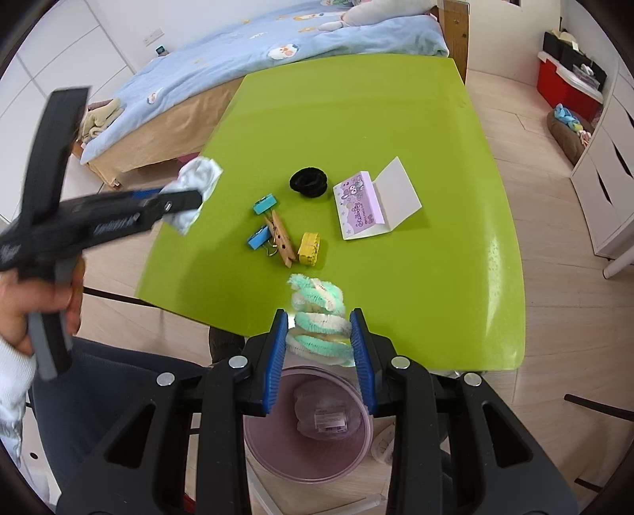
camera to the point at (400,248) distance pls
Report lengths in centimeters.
20.6 cm or so.
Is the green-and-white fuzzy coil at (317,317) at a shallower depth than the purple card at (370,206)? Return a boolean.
true
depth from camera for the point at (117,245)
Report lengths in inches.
I'd estimate 38.7 in.
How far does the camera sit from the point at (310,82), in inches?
Estimated at 14.8 in.
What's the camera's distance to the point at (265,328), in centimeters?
Close to 20.4 cm.
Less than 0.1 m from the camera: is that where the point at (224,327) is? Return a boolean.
false
